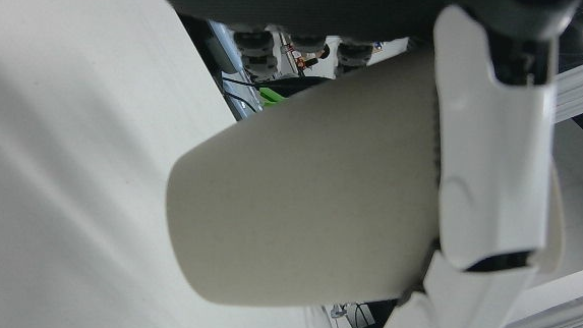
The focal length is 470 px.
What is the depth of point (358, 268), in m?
0.113
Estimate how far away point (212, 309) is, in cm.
33.4
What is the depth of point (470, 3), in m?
0.073
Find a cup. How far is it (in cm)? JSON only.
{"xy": [315, 216], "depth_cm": 11.2}
